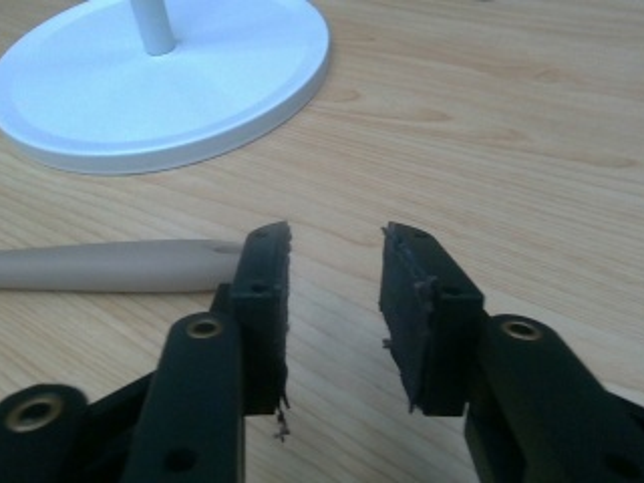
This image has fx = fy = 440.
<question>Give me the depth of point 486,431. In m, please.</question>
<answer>0.070 m</answer>
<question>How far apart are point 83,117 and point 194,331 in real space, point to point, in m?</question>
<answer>0.206 m</answer>
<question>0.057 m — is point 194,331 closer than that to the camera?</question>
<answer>no</answer>
